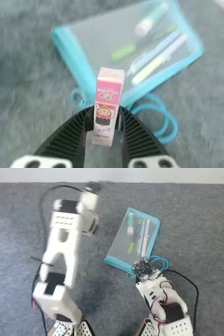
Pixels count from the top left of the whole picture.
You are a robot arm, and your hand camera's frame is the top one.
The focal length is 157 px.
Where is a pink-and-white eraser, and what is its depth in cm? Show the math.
Position in the image: (109, 91)
Opposite edges: (94, 104), (118, 108)
Span in the image = √((118 - 94)² + (108 - 104)²) = 24 px
Real span ≈ 1.7 cm
Distance = focal length · real span / span in the image = 157 · 1.7 / 24 = 11.1 cm
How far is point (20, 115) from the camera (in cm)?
16.6
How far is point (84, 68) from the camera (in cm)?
19.4
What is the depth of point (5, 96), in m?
0.17
